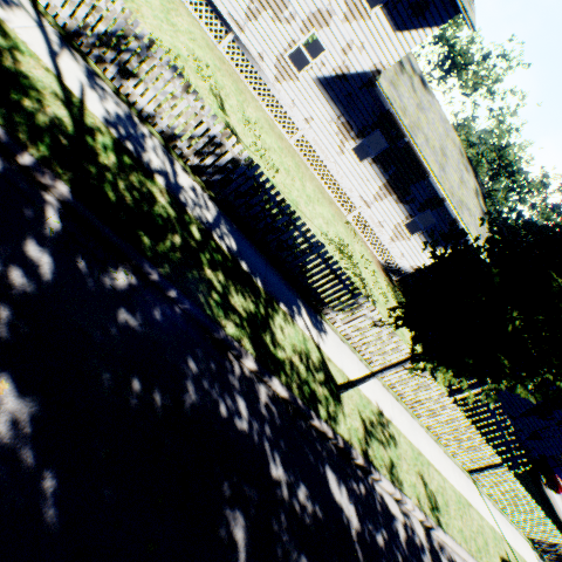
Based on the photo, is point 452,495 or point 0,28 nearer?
point 0,28

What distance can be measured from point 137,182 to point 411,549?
30.1ft

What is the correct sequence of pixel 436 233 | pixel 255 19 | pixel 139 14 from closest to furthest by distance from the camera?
1. pixel 139 14
2. pixel 255 19
3. pixel 436 233

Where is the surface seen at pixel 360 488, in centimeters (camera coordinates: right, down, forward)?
(153, 408, 775)

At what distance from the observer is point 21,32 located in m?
5.53

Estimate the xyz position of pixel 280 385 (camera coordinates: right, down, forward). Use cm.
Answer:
(-3, 188, 691)

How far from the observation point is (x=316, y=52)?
23.8 metres

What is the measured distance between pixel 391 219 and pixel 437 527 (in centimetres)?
1378

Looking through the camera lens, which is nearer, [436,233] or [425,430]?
[425,430]

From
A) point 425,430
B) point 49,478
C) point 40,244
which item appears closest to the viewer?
point 49,478

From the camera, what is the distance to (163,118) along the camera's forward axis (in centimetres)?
832

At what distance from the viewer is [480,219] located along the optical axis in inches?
273

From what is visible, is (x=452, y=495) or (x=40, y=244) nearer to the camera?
(x=40, y=244)

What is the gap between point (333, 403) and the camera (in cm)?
829

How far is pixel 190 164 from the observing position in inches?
317

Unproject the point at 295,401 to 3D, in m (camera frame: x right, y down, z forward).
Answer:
(0.25, 2.20, 7.09)

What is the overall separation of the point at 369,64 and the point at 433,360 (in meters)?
13.4

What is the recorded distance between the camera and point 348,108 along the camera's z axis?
54.5 feet

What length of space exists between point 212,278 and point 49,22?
18.0 ft

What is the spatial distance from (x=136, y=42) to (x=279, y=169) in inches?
300

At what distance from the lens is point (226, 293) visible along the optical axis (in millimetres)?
6873

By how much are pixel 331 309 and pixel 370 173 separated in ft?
34.4

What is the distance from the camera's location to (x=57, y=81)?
18.7 feet
